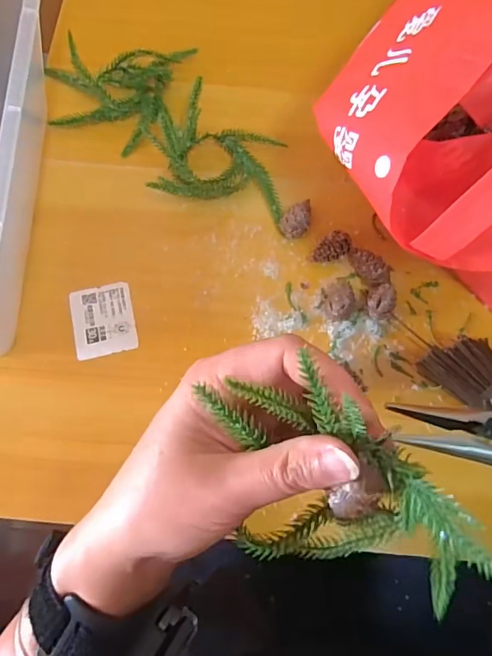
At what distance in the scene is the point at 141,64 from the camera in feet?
1.430

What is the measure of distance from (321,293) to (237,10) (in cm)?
33.9

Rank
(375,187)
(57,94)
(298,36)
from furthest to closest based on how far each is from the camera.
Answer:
(298,36) → (57,94) → (375,187)

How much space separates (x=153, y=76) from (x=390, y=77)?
0.806ft

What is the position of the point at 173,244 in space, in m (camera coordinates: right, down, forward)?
(-0.062, -0.071, 0.399)

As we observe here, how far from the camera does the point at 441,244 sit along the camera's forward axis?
0.899 ft

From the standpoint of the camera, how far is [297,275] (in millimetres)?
393

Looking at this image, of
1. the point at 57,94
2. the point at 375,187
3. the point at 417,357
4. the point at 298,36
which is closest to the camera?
the point at 375,187

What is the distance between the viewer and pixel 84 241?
15.72 inches

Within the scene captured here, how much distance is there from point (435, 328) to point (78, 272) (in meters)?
0.299

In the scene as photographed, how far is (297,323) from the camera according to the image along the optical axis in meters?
0.378

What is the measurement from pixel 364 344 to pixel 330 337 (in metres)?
0.028

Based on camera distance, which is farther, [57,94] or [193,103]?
[57,94]

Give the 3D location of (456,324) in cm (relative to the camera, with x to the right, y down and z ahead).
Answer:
(17.2, -0.3, 38.3)

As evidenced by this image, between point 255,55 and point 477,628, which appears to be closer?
point 477,628

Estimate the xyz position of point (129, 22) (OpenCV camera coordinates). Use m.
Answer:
(-0.121, -0.319, 0.485)

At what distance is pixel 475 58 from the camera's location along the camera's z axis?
0.795 feet

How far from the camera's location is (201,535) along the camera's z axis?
0.567 feet

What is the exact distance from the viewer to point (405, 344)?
37.7cm

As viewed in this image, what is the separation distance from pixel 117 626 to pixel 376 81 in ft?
1.047

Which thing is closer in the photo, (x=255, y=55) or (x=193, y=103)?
(x=193, y=103)

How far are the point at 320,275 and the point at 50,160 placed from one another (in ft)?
0.861

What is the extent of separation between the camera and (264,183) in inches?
16.03
